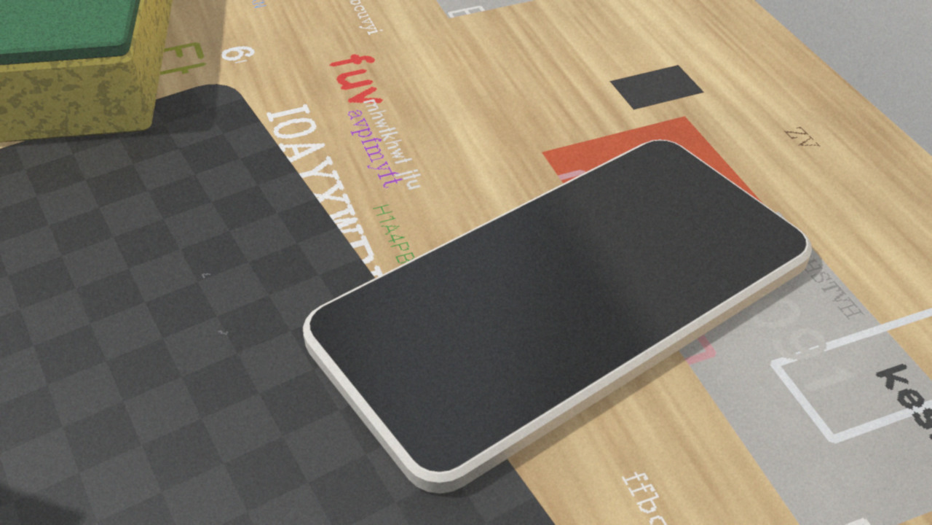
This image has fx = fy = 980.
The depth of the spot at pixel [116, 298] is 30.0 centimetres.
The 3D distance between the phone at [548, 309] and the spot at pixel [574, 289] comes to 1.1 centimetres.
The camera sees the phone at [548, 309] at a depth of 28.4 centimetres.
Measured point to point, the spot at pixel [436, 289] and the spot at pixel [586, 278] are 4.5 centimetres apart.
The camera is separated from the spot at pixel [192, 512] by 24.7 centimetres.
